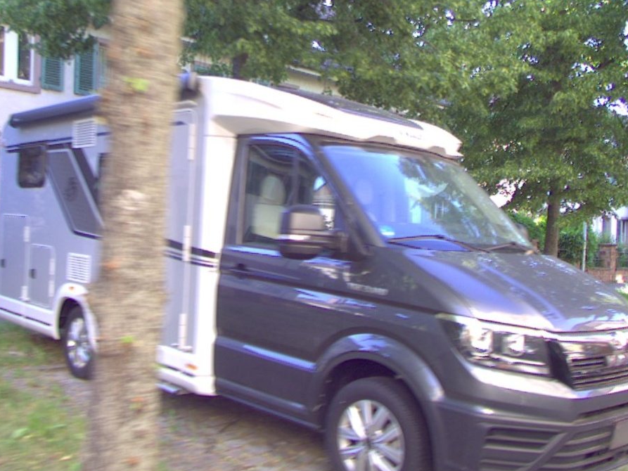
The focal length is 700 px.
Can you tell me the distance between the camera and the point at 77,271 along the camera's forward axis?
6.47m

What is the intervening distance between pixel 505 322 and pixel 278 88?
2083 mm

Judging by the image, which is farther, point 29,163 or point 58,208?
point 29,163

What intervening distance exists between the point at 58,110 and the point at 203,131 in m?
2.32

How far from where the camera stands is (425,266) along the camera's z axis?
3.89 m

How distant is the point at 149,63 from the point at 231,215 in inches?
92.8

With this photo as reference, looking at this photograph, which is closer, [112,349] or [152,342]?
[152,342]

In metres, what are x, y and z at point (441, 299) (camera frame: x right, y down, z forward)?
(0.66, 0.33, 3.77)

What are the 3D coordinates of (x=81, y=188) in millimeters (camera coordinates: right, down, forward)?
(-2254, -445, 6560)

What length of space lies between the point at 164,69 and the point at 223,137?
2.27 meters

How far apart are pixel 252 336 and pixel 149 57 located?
7.96ft

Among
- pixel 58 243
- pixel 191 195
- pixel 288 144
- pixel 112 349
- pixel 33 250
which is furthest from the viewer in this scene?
pixel 33 250

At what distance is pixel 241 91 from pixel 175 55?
2019 mm

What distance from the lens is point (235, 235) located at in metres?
5.05

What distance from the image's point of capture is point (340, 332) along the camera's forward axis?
166 inches

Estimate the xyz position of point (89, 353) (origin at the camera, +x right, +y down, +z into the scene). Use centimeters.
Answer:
(-214, 108, 646)

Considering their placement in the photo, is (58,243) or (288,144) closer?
(288,144)

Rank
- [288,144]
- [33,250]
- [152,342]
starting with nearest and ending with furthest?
[288,144] < [152,342] < [33,250]

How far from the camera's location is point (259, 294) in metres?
4.69

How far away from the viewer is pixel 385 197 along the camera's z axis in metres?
6.25

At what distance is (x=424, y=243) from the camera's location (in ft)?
13.7

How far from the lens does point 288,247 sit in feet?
13.4

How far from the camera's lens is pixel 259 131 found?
4972 millimetres
